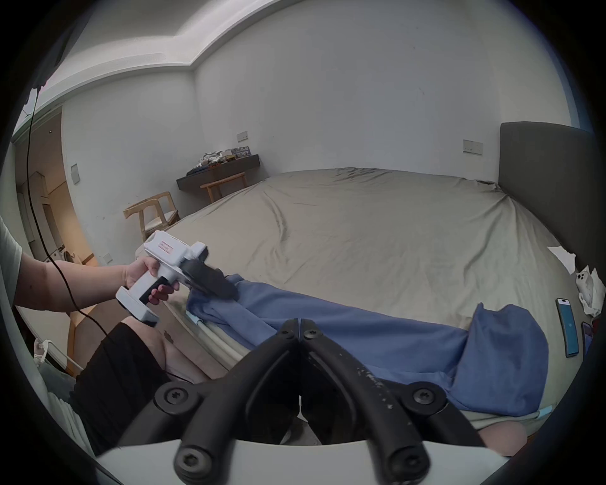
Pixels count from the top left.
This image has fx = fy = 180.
**Question:** Estimate the distance between the camera and the spot at pixel (241, 329).
**Answer:** About 0.26 metres.

**Question:** So how far away from us is the spot at pixel (234, 234) in this picture?
**Answer:** That's 0.62 metres.

**Question:** Along the optical axis, what's the offset from the spot at pixel (411, 258) to the spot at pixel (305, 187)?
**Answer:** Around 0.67 metres, I think.

**Question:** Tell me the depth offset from the spot at pixel (432, 223) to the spot at pixel (188, 173).
**Answer:** The gap is 1.16 metres.

**Question:** Distance between the spot at pixel (188, 173) and the spot at pixel (234, 234) please
**Answer:** Around 1.62 metres.

**Question:** How far into the scene is the spot at pixel (380, 123), counting from the camera?
**Answer:** It's about 1.09 metres away.

